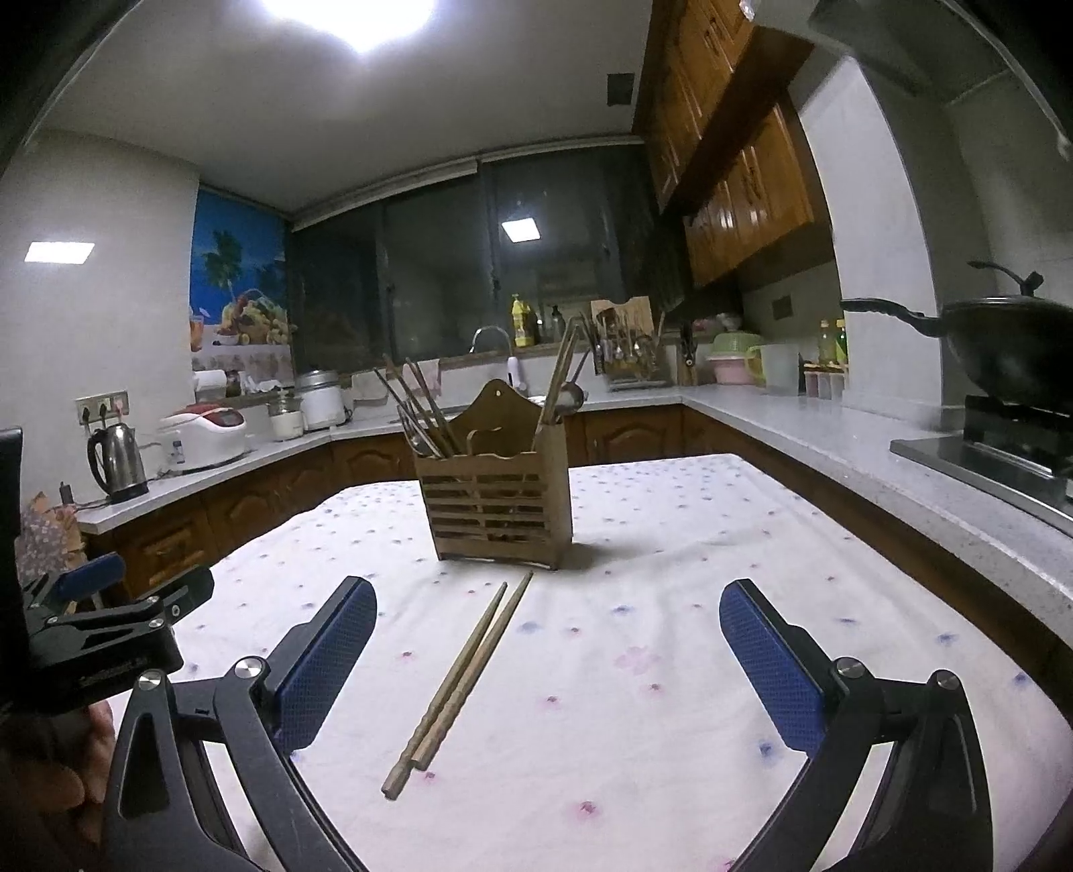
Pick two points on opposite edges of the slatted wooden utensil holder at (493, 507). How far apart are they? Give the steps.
Physical span ≈ 18.4 cm
Edges: (485, 387), (498, 559)
Apparent span = √((498 − 485)² + (559 − 387)²) = 172 px
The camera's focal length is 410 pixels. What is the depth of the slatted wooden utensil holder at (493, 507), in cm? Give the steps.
Distance = focal length × physical span / apparent span = 410 × 18.4 / 172 = 43.9 cm
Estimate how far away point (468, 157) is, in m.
1.876
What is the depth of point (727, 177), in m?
1.115
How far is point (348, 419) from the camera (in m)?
2.075
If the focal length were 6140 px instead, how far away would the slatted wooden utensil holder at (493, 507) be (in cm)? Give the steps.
Distance = focal length × physical span / apparent span = 6140 × 18.4 / 172 = 656.8 cm
